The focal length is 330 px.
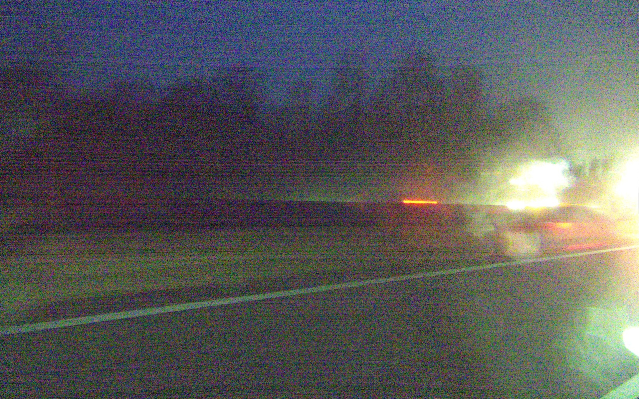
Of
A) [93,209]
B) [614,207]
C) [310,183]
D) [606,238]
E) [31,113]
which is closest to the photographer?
[93,209]

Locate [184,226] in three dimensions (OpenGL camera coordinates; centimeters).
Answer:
(-251, -43, -597)

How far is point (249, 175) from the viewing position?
36.1 meters

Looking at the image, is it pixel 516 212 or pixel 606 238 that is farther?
pixel 606 238

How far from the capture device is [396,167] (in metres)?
50.8

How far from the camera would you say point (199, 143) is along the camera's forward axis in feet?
106

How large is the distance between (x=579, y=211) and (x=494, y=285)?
1503 centimetres

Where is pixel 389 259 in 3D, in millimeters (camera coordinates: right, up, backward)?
(1665, -1351, -8019)

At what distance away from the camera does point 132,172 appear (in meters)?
30.2

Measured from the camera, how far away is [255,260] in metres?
6.42

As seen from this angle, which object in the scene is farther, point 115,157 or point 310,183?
point 310,183

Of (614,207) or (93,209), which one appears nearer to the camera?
(93,209)

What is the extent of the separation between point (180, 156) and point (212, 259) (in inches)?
1164

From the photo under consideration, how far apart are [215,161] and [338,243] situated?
29099 millimetres

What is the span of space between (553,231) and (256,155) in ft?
95.0

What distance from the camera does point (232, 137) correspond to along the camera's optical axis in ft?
113

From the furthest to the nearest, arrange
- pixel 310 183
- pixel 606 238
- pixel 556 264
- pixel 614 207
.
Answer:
pixel 310 183, pixel 614 207, pixel 606 238, pixel 556 264

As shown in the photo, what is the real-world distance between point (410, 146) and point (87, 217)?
56750 millimetres

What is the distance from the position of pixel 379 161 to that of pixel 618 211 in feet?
122

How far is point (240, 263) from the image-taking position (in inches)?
245

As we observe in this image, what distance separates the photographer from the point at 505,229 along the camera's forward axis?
35.7 feet

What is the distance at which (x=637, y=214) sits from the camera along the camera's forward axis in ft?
63.6

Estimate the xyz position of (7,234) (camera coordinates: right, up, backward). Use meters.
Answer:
(-4.48, -0.45, -4.67)
